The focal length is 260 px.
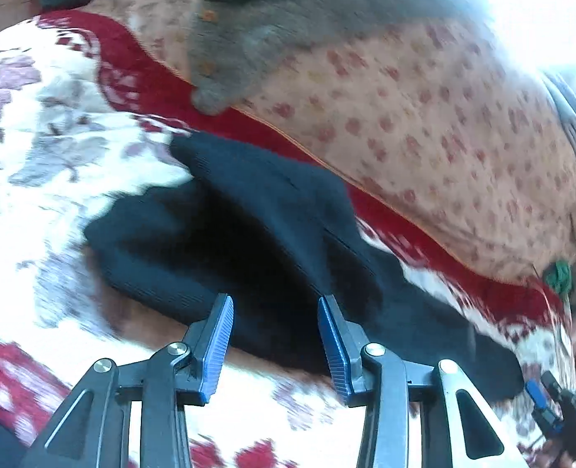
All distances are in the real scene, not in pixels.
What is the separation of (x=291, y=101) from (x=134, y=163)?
26.5cm

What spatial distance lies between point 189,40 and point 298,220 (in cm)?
40.2

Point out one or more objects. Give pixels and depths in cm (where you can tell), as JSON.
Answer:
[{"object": "grey garment", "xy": [277, 29], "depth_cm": 30.1}, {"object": "dark pants", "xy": [261, 236], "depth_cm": 15.3}, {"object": "dotted peach quilt", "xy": [422, 137], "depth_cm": 39.6}, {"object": "red-and-white floral blanket", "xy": [29, 145]}]

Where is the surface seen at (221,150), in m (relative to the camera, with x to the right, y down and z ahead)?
(-0.049, -0.062, 0.177)

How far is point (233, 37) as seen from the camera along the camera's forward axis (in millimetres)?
317

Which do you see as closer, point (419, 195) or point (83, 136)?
point (83, 136)

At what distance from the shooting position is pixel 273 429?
133 millimetres

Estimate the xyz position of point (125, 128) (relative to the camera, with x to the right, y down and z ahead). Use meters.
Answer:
(-0.212, -0.143, 0.268)

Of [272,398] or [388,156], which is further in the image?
[388,156]

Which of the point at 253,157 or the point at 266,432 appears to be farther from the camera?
the point at 253,157

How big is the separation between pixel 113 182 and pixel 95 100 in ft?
0.630

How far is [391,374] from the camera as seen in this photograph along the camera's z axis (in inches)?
2.52

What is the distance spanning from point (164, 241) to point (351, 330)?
12.2 centimetres

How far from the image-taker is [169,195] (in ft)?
0.524

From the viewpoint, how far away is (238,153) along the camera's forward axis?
0.603 feet

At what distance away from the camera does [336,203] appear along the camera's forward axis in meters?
0.195

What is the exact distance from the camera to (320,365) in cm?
16.7

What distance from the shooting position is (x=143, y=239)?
143mm
